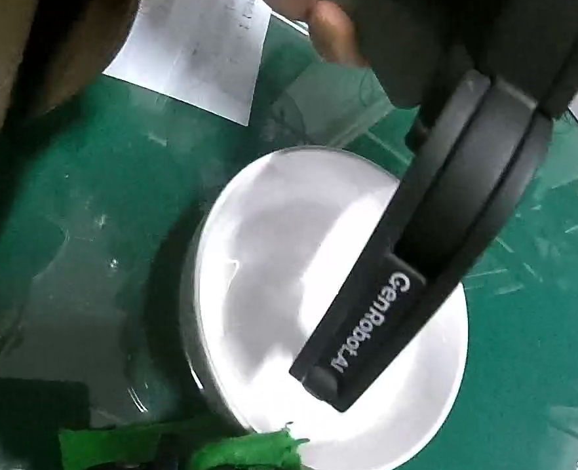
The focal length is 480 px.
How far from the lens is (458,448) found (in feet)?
0.857

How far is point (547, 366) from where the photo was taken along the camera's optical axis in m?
0.328

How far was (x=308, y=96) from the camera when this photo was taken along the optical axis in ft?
0.925

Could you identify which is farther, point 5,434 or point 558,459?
point 558,459

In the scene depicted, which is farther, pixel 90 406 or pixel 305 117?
pixel 305 117

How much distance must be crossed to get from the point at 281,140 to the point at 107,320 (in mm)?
133

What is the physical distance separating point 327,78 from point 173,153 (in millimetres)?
120

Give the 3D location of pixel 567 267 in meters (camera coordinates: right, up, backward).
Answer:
(0.247, -0.016, -0.380)

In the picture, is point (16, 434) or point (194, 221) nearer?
point (16, 434)

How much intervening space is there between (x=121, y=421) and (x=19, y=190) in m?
0.109

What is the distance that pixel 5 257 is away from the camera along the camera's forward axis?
0.577ft

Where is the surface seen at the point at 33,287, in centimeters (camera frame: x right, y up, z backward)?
(-10.3, -1.9, -17.8)

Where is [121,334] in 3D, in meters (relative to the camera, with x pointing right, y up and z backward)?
(-0.069, -0.040, -0.190)

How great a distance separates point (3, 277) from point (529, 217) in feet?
1.207

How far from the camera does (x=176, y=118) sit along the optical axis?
23.5 cm

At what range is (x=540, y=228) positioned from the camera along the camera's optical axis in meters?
0.371

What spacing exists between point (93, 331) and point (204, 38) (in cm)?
17.4

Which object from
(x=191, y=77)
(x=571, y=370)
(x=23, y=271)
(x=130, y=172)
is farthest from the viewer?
(x=571, y=370)

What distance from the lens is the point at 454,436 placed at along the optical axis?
26.1 centimetres

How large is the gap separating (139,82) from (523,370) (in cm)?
30.3

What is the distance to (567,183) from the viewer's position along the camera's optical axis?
42.6 centimetres

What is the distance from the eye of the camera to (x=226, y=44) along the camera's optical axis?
26.7 centimetres

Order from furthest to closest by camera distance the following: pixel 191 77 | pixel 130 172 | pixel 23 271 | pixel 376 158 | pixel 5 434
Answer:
1. pixel 376 158
2. pixel 191 77
3. pixel 130 172
4. pixel 23 271
5. pixel 5 434
